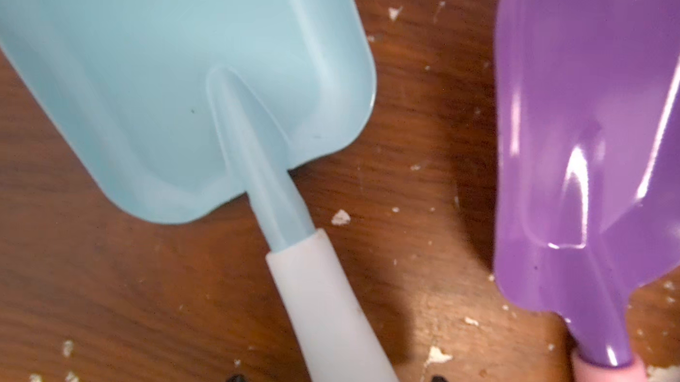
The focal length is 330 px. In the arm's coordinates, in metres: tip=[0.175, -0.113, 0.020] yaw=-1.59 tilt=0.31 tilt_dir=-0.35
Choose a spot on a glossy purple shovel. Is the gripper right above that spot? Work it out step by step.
Glossy purple shovel: at (622, 107)
Where the gripper would land: (333, 369)
Gap right in the picture ≈ 0.079 m
Gap up in the picture ≈ 0.070 m
Picture right, in the arm's axes = (cos(yaw), sin(yaw)) = (cos(-1.59), sin(-1.59)) = (-0.019, -1.000)
Picture up, in the arm's axes = (-sin(yaw), cos(yaw)) = (1.000, -0.019)
Move = gap right × picture right + gap up × picture up = 0.079 × (-0.019, -1.000) + 0.070 × (1.000, -0.019) = (0.068, -0.080) m
New position = tip + move = (0.175, -0.113) + (0.068, -0.080) = (0.243, -0.193) m
Distance to move = √(0.068² + (-0.080)²) = 0.105 m
Lined up (within 0.02 m)? 0.105 ≥ 0.02, so no
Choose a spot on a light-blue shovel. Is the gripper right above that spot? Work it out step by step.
Light-blue shovel: at (169, 57)
Where the gripper would land: (333, 369)
Gap right in the picture ≈ -0.042 m
Gap up in the picture ≈ 0.082 m
Picture right, in the arm's axes = (cos(yaw), sin(yaw)) = (cos(-1.59), sin(-1.59)) = (-0.019, -1.000)
Picture up, in the arm's axes = (-sin(yaw), cos(yaw)) = (1.000, -0.019)
Move = gap right × picture right + gap up × picture up = -0.042 × (-0.019, -1.000) + 0.082 × (1.000, -0.019) = (0.083, 0.040) m
New position = tip + move = (0.175, -0.113) + (0.083, 0.040) = (0.258, -0.073) m
Distance to move = √(0.083² + 0.040²) = 0.092 m
Lined up (within 0.02 m)? 0.092 ≥ 0.02, so no
